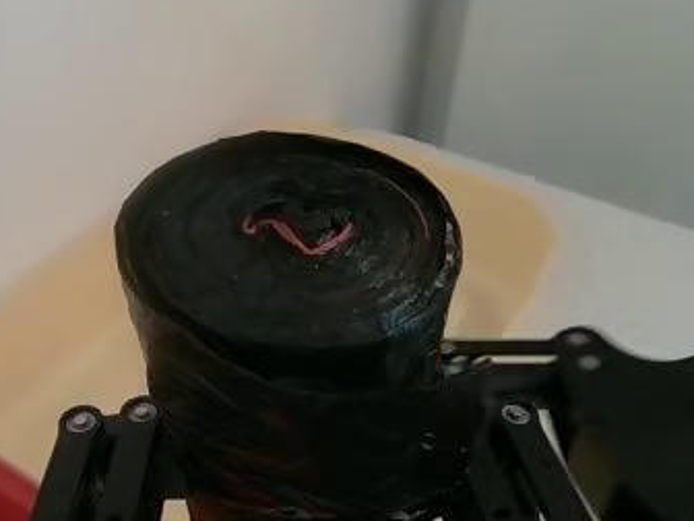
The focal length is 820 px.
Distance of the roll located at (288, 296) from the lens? Roughly 0.121 m
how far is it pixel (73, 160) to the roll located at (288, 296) Roughly 0.400 m
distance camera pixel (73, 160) Roughly 0.483 m
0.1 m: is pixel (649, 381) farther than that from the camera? Yes
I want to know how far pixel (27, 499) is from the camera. Roughly 0.353 m
